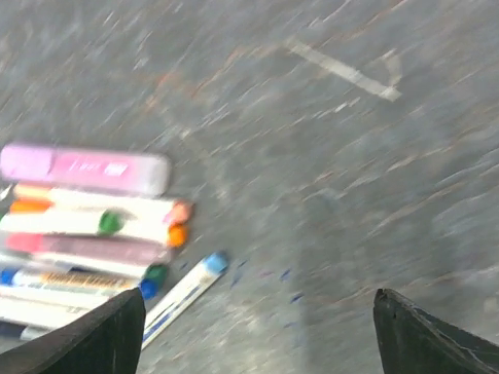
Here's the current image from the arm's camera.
> The gripper tips — how far from the pink pen at x=130, y=174?
(A) 0.054 m
(B) 0.136 m
(C) 0.085 m
B
> depth of the orange cap at x=176, y=240
(A) 0.391 m
(B) 0.241 m
(C) 0.632 m
B
> Could you say whether the purple cap at x=24, y=159 or the blue cap at x=215, y=262 is closer to the end effector tips?
(A) the purple cap
(B) the blue cap
B
> Is the gripper's aim off the orange cap at x=176, y=240 by no more than 0.031 m?
(A) Yes
(B) No
B
